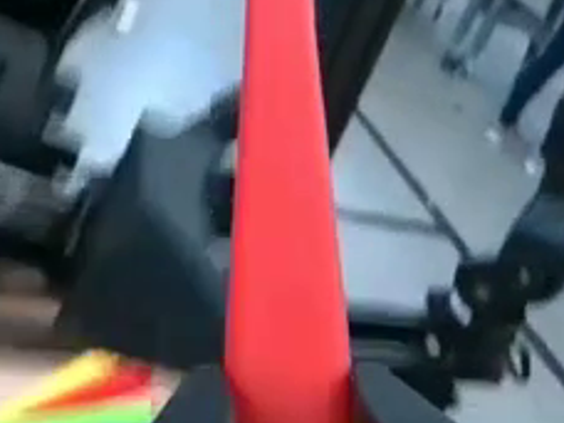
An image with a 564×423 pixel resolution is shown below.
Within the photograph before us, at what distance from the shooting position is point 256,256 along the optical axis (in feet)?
0.346

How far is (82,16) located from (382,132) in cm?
350.1

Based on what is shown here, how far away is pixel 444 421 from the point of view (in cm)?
8.7

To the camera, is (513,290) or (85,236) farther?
(513,290)

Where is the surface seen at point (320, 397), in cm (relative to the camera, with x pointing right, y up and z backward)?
(0.5, -2.3, -9.8)

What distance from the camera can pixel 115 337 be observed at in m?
0.164

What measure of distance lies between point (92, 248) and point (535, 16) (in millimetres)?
5199

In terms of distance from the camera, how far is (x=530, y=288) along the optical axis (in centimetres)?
65.5

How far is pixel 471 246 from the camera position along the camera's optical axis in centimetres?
299.6

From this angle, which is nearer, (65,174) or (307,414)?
(307,414)

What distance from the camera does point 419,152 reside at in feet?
11.850

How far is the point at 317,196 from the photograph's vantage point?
0.109 metres

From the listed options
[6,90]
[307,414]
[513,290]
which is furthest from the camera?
[513,290]

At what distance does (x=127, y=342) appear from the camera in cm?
16.0

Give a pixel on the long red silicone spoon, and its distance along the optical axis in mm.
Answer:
[283, 273], 104 mm

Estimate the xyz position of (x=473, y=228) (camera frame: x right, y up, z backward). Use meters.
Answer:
(0.721, -0.071, -3.123)

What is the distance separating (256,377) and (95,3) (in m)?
0.129

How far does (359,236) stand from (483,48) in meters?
2.551
